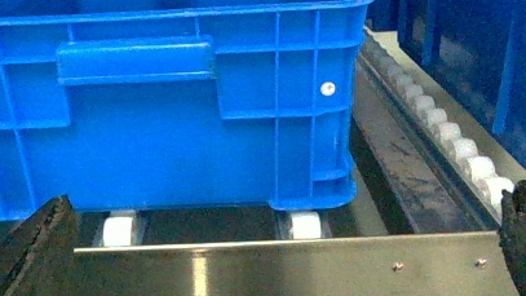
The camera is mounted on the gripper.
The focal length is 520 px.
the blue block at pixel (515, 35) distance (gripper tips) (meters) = 0.448
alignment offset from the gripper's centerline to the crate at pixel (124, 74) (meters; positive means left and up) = [0.072, -0.075]
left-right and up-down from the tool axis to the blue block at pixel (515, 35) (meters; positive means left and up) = [-0.251, -0.093]
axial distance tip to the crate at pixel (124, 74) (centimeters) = 23.4
